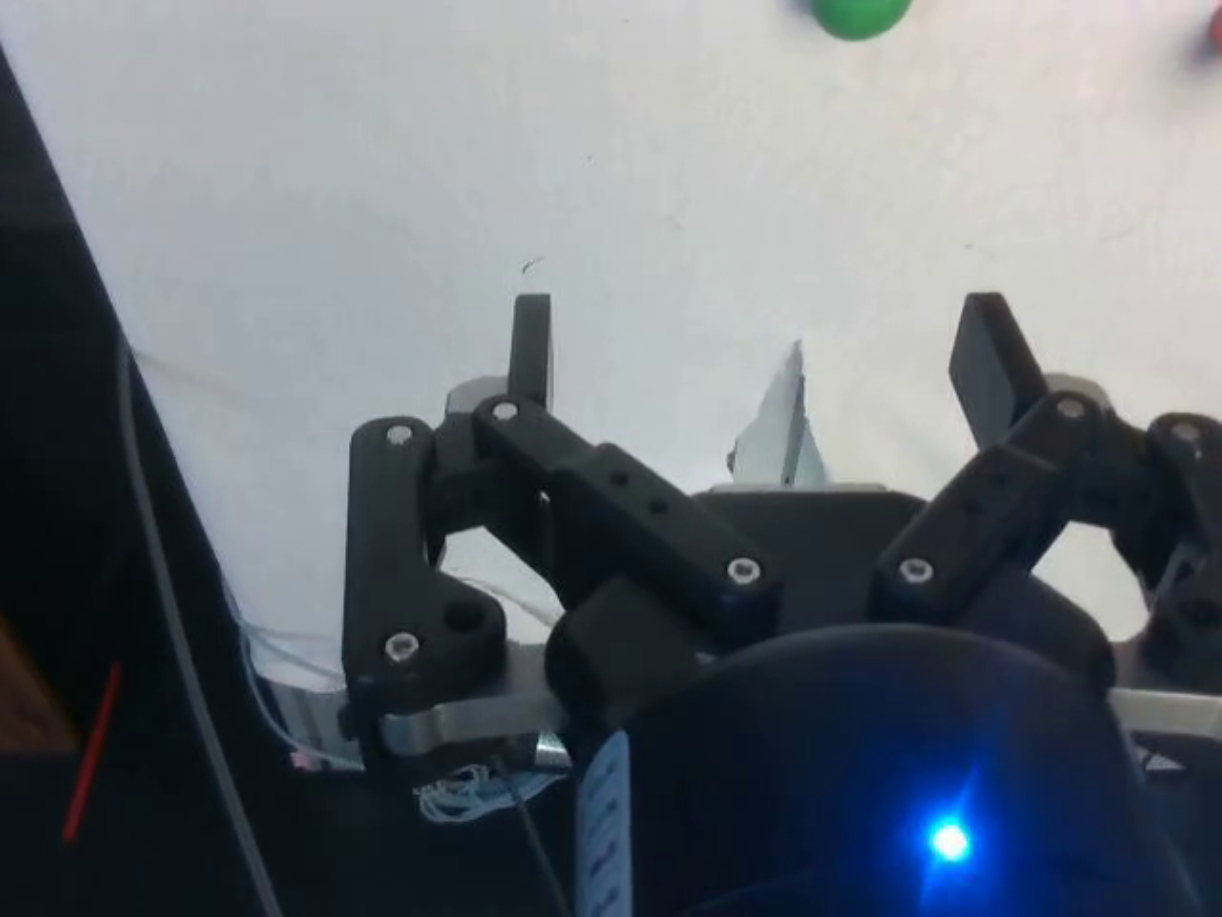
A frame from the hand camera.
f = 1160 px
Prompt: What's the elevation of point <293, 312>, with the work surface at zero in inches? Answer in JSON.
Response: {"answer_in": 0.0}

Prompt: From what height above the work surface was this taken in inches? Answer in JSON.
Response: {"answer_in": 19.0}

